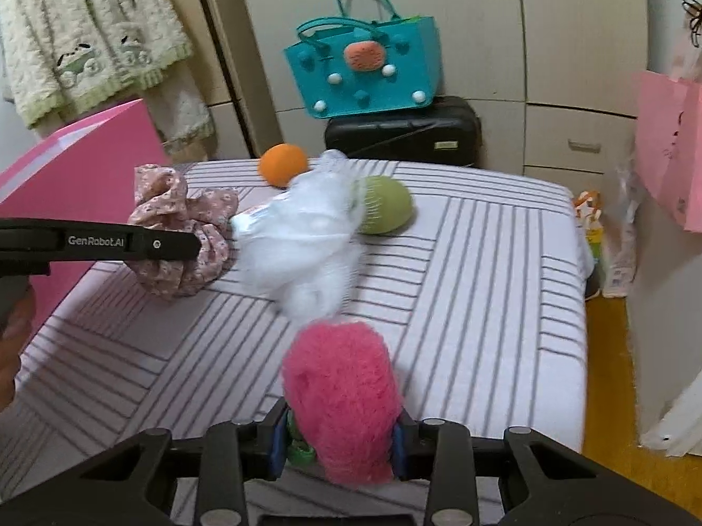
1. If the two were slid sideways, each keeping its distance from the camera, until they overlapped in the picture, which of the fluffy pink plush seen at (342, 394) or the green soft ball would be partly hidden?
1) the green soft ball
2) the fluffy pink plush
1
2. Of two statements, 'the pink box seen at (79, 173) is left of the centre' and 'the pink box seen at (79, 173) is right of the centre', which is false, the second or the first?
1) the second
2) the first
1
3. With only the camera's flash as light, would the fluffy pink plush receive less flash light than the green soft ball?
1) no
2) yes
1
